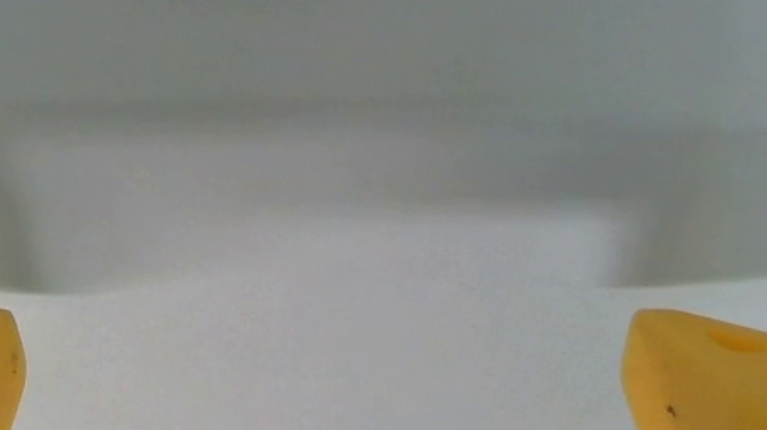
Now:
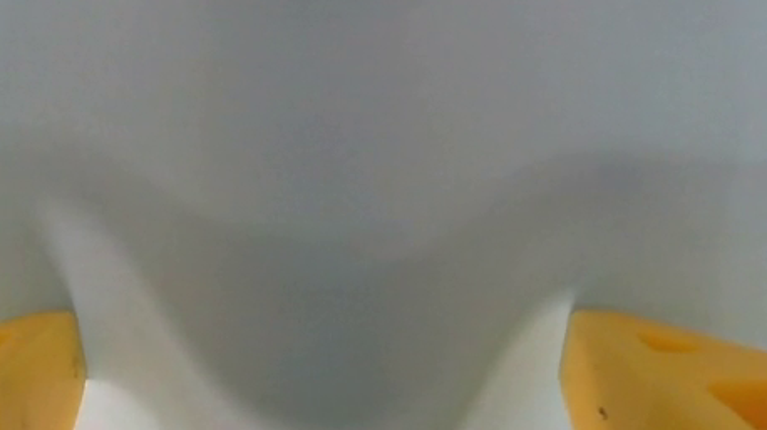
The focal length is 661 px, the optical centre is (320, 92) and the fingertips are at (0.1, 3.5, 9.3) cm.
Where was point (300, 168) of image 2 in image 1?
[280, 146]
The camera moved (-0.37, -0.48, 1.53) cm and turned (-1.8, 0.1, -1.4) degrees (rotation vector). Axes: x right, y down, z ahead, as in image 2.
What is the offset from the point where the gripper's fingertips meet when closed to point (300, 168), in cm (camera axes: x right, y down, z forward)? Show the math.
Match in image 1: (280, 146)
Lens distortion: small
Without the rotation = (280, 146) rotated by (1.8, -0.1, 1.4) degrees = (278, 124)
Parallax in y = 124 − 168 = -44 px
Pixels from centre = 124 − 92 = 32 px
Depth = (focal length × move down − pixels from centre × move ahead) ÷ parallax = (661 × (-0.48) − 32 × 1.53) ÷ (-44) = (-317.28 − 48.96) ÷ (-44) = -366.24 ÷ (-44) = 8.3 cm
Right of the camera = (x − centre x) × depth ÷ focal length = (300 − 320) × 8.3 ÷ 661 = -0.3 cm
Down from the camera = (y − centre y) × depth ÷ focal length = (168 − 92) × 8.3 ÷ 661 = 1.0 cm
Offset = (right, down, depth) − fingertips = (-0.3, 1.0, 8.3) − (0.1, 3.5, 9.3) = (-0.4, -2.5, -1.0) cm
Would the fingertips close on that exact spot? no
